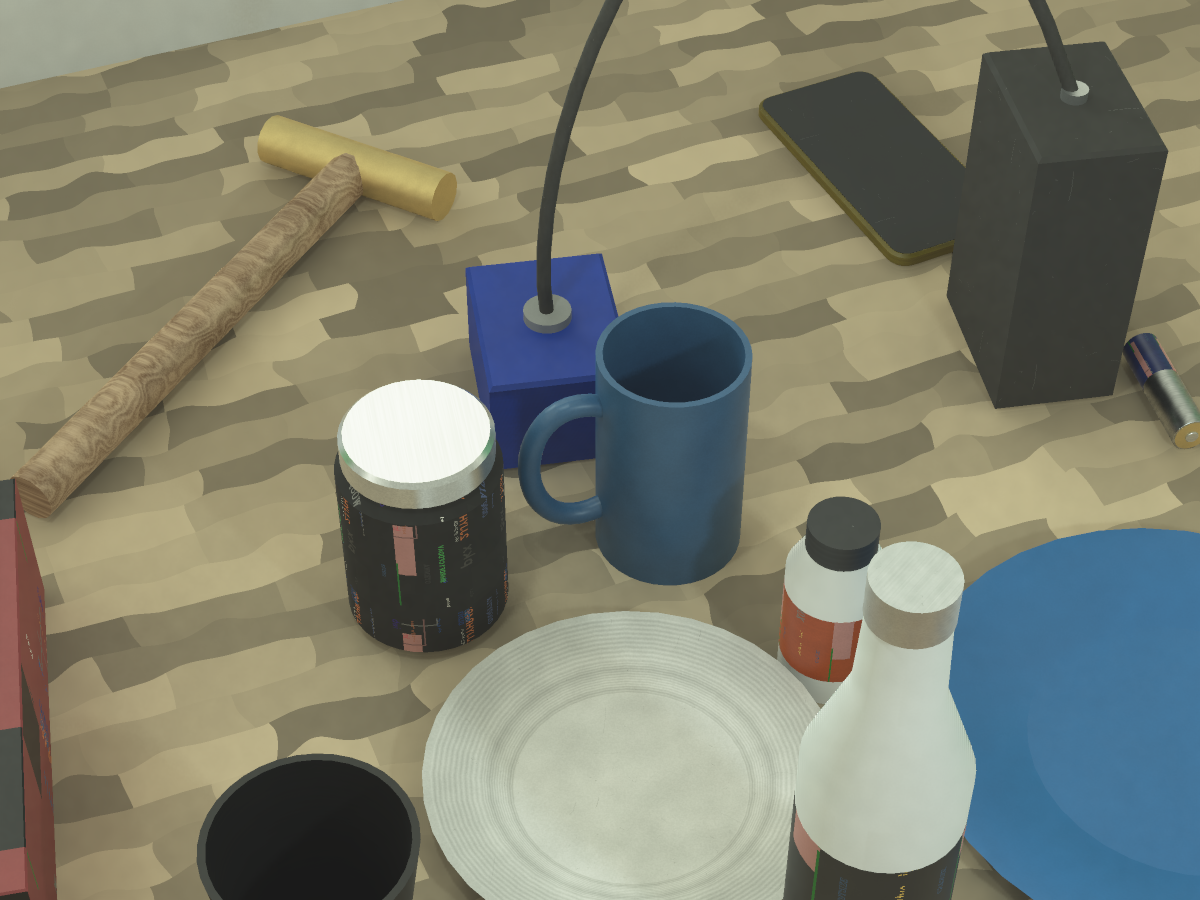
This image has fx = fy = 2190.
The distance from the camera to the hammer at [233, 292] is 109.5 cm.
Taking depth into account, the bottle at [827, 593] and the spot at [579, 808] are 13.4 cm apart.
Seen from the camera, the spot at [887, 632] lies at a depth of 68.0 cm.
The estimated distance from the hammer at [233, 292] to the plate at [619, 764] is 33.8 cm.
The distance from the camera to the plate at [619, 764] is 91.1 cm.
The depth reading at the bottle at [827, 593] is 89.4 cm.
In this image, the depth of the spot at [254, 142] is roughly 122.2 cm.
